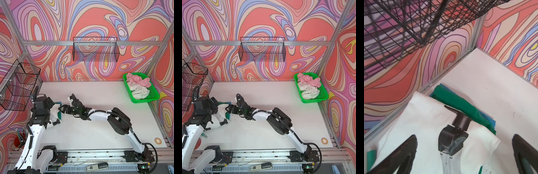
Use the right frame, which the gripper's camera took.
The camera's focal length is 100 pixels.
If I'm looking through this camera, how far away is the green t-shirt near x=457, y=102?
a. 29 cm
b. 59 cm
a.

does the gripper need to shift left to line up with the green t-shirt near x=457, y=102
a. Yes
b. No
a.

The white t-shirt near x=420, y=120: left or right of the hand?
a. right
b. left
b.

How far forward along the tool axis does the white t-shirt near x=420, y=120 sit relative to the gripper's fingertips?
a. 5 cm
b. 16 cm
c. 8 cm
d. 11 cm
d.

